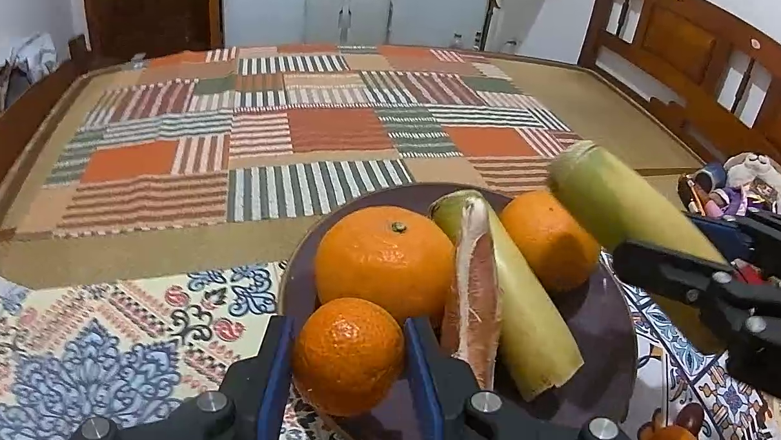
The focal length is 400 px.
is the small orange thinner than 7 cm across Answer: Yep
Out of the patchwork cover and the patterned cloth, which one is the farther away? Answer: It's the patchwork cover.
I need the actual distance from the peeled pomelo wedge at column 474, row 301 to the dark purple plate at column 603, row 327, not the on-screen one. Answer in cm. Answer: I'd say 11.4 cm.
